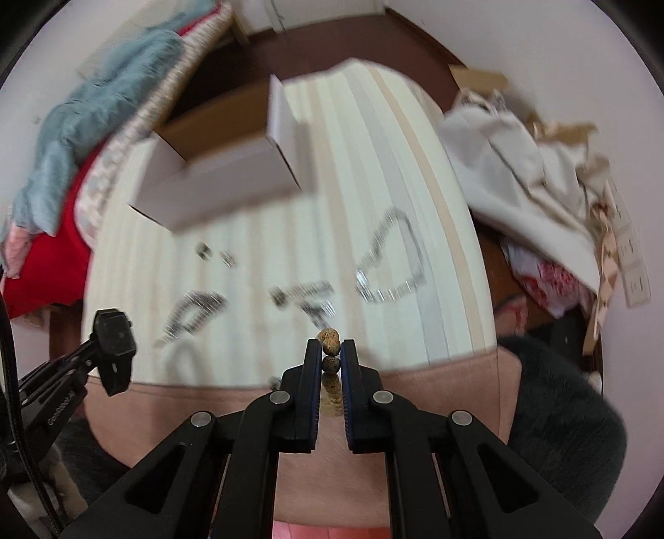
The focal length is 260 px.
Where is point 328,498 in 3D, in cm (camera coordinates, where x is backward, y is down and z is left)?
(-16.6, 19.2, 0.2)

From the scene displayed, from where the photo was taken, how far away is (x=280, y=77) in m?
1.040

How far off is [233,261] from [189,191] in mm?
93

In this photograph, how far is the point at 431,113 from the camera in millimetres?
335

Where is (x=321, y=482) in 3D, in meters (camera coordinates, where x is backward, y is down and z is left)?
(-0.172, 0.175, 0.008)

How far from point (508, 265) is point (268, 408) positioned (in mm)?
727

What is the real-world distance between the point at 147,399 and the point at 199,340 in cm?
12.0

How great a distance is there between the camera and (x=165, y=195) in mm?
224

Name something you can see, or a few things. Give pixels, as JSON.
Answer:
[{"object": "dark fuzzy seat", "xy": [560, 415]}, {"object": "wooden bead bracelet", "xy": [330, 340]}]

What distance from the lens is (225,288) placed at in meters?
0.238

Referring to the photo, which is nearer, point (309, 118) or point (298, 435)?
point (298, 435)

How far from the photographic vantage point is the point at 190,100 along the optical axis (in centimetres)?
118.6

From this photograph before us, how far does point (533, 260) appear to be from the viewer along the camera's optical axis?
18.33 inches

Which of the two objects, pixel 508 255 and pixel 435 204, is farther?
pixel 508 255

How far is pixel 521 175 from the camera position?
0.425 m

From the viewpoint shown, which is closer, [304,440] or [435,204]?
[304,440]

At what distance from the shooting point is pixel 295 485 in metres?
0.175

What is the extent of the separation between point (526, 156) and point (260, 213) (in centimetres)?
58.2
